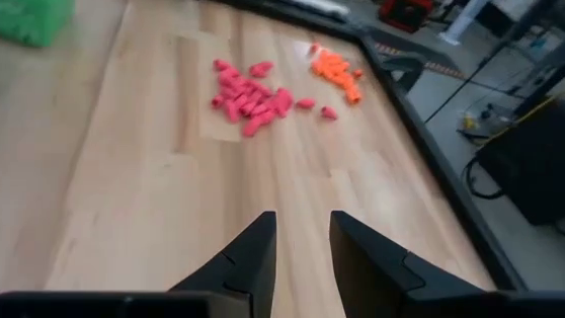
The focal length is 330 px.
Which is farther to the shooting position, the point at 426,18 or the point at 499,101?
the point at 426,18

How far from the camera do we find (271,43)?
0.499 m

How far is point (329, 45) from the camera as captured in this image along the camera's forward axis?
0.576 m

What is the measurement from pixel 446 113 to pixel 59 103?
2699mm

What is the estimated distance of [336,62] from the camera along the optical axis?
516 mm

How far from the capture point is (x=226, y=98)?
35.3 centimetres

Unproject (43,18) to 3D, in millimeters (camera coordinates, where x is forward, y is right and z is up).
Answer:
(291, -216, 126)

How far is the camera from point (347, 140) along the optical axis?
40.2 cm

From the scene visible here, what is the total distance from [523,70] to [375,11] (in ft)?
5.405

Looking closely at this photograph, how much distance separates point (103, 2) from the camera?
404mm

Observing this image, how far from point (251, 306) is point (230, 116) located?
11.71 inches

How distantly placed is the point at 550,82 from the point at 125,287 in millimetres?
3462

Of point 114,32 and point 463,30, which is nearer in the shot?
point 114,32

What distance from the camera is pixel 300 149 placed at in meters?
0.356

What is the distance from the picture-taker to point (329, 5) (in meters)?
0.651

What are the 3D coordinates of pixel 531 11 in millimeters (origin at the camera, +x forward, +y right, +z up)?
(3288, 2451, 1453)

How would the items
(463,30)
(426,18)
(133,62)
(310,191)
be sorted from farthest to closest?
(463,30) → (426,18) → (133,62) → (310,191)

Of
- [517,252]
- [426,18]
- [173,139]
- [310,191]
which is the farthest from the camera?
[426,18]

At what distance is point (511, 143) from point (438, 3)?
2354 mm

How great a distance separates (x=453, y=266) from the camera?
0.323 metres

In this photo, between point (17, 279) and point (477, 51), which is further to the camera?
point (477, 51)

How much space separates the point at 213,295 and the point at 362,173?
0.347 m

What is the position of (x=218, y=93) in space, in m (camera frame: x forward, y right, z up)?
(0.367, -0.072, 0.073)
